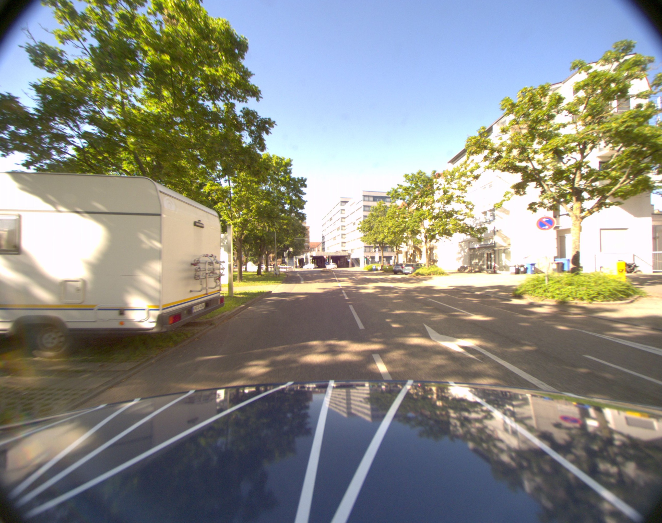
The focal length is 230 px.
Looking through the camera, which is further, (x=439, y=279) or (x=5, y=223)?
(x=439, y=279)

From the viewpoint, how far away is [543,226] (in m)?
9.26

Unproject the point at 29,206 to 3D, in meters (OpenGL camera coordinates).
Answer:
(-4.54, 0.86, -3.48)

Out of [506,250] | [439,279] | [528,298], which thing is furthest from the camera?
[506,250]

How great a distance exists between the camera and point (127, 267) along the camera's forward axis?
359 centimetres

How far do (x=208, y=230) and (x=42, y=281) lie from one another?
257 cm

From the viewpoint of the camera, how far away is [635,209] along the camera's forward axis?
1990cm

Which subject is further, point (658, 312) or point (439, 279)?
point (439, 279)

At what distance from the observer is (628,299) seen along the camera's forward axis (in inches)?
350

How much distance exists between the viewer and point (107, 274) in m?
3.58

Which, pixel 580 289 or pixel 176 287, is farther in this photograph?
pixel 580 289

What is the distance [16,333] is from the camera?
3476 millimetres

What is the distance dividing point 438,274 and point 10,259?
2622 cm

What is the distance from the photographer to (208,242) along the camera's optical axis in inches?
209

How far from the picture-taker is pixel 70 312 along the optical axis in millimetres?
3545

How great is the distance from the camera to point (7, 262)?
3.50 m

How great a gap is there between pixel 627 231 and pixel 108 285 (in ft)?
109

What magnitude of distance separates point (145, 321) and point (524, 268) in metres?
27.1

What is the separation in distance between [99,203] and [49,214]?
0.75 m

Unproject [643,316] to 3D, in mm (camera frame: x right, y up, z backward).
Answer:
(9214, -1542, -6879)

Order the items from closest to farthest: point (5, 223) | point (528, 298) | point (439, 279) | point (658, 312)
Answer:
point (5, 223)
point (658, 312)
point (528, 298)
point (439, 279)

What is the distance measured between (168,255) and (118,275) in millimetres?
708

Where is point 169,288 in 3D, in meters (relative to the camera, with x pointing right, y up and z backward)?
(-2.79, -0.42, -3.99)
